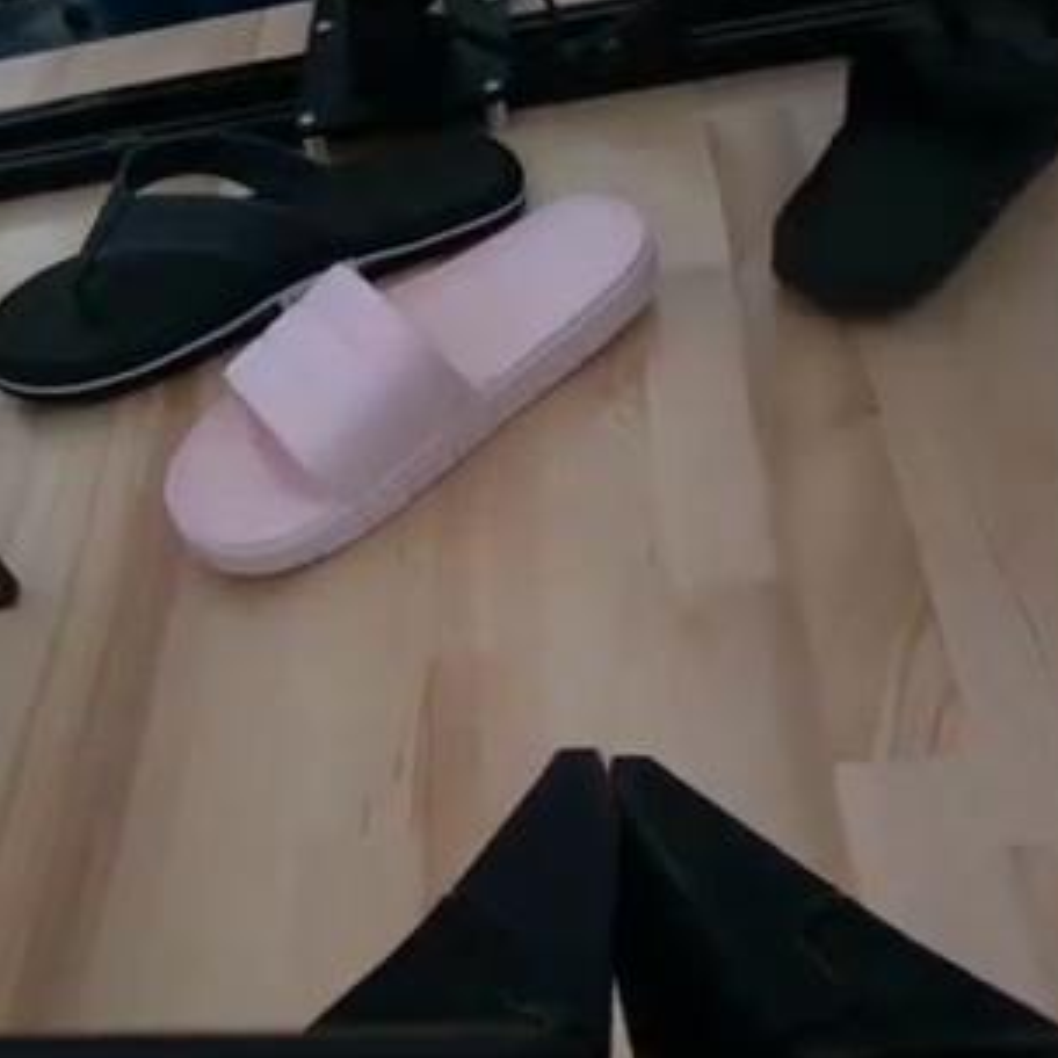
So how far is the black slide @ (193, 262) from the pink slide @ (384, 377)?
Approximately 15.6 cm.
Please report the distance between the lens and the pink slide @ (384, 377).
Approximately 44.9 cm.
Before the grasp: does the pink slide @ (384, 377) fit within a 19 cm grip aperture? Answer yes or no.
Yes.
